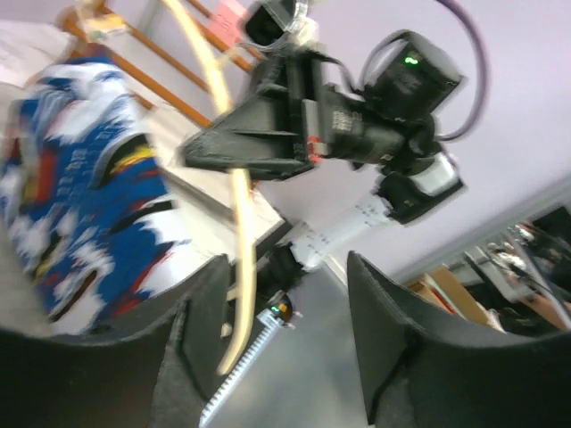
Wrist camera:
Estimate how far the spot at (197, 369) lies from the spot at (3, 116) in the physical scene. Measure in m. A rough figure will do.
My estimate is 0.72 m.

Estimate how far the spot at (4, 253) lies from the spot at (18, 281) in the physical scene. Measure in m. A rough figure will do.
My estimate is 0.05 m.

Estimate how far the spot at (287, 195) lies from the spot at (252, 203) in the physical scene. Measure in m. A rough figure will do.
My estimate is 0.14 m.

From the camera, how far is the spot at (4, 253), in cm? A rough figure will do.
Roughly 50 cm.

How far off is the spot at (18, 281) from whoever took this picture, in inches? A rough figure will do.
The camera is 19 in from the spot at (18, 281).

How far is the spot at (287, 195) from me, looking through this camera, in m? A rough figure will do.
About 1.03 m.

